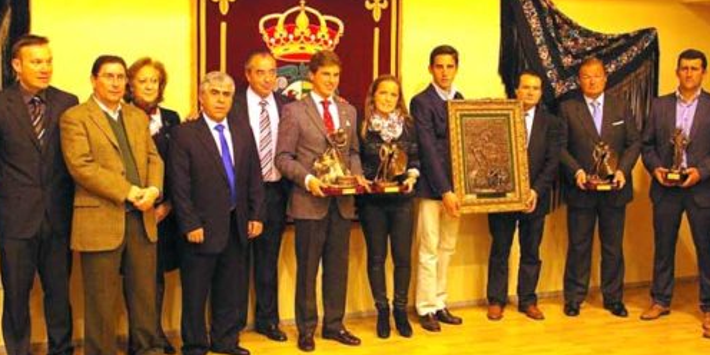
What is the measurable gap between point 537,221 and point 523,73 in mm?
922

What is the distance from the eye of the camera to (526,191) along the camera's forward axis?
4.85 m

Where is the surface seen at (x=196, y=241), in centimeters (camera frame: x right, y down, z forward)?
(-74, 30, 400)

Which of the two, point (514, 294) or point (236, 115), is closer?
point (236, 115)

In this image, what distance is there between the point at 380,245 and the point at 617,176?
4.92ft

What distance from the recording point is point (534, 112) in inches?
197

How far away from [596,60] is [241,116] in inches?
87.2

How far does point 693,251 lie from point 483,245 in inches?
70.0

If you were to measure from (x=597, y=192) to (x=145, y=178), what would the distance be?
2.74 metres

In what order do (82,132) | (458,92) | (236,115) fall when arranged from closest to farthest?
1. (82,132)
2. (236,115)
3. (458,92)

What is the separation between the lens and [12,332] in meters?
3.75

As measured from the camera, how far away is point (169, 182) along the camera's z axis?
158 inches

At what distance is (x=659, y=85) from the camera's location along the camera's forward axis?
5904 millimetres

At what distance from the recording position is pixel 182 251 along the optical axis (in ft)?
13.5

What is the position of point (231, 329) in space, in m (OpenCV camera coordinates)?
(-0.62, 0.76, 4.29)

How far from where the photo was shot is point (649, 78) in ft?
19.0

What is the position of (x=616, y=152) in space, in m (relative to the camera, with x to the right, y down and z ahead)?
(1.55, -0.15, 5.10)

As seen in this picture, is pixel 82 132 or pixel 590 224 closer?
pixel 82 132

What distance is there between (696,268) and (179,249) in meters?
3.92

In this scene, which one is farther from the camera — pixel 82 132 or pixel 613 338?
pixel 613 338

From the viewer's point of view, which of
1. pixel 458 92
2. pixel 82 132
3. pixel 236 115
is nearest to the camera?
pixel 82 132

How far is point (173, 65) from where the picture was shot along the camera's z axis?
459 centimetres

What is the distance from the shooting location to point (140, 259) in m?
3.86
